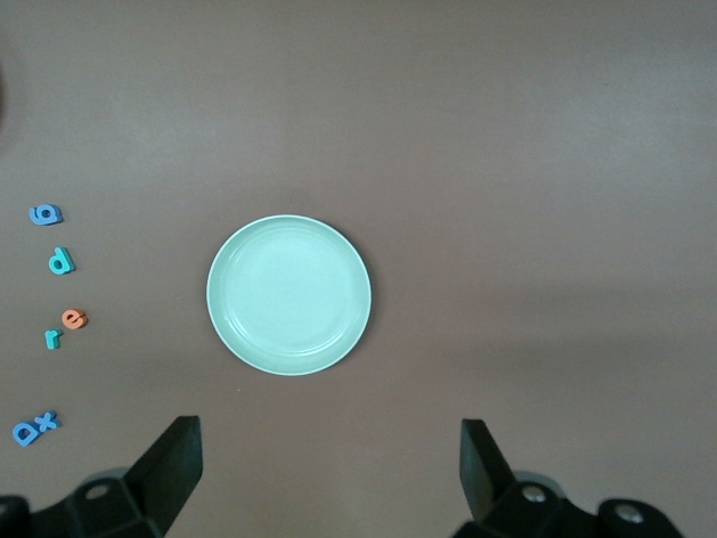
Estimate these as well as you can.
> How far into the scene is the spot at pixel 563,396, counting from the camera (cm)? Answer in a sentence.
In camera coordinates, the spot at pixel 563,396 has a depth of 56.7 cm.
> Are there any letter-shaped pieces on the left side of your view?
Yes, several.
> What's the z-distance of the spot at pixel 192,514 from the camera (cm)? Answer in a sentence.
The range from the camera to the spot at pixel 192,514 is 61.7 cm.
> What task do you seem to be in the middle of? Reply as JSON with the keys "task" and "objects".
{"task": "possibly moving small letters to or from a plate", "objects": ["letters", "plate"]}
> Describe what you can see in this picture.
A pale green plate sits empty on a plain grey-brown surface, with a few small blue, teal and orange letters to its left and two dark gripper fingers at the bottom edge.
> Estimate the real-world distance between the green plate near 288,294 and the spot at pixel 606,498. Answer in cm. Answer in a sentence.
The distance of the green plate near 288,294 from the spot at pixel 606,498 is about 50.8 cm.
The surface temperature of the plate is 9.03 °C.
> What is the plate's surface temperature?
9.03 °C
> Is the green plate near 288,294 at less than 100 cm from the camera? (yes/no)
yes
